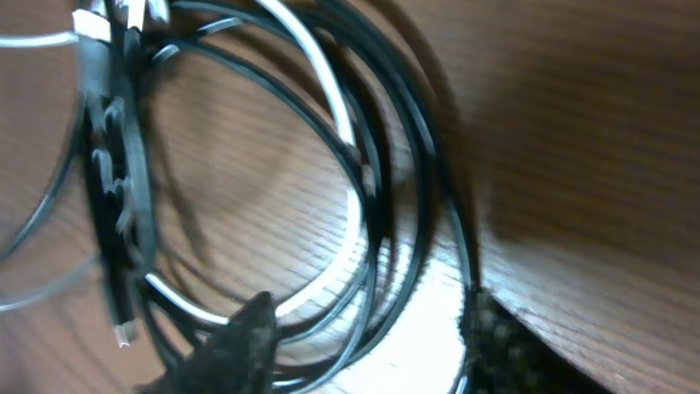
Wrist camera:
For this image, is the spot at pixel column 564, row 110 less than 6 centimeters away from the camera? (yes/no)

no

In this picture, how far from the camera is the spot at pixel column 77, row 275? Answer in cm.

20.4 centimeters

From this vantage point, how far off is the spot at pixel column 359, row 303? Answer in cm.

13.8 centimeters

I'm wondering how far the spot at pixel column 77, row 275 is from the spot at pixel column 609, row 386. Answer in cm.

23.2 centimeters

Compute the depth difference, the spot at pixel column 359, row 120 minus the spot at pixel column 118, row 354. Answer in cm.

-8.1 centimeters

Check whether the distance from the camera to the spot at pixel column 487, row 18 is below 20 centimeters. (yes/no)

yes

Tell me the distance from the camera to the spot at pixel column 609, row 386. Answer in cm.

10.9 centimeters

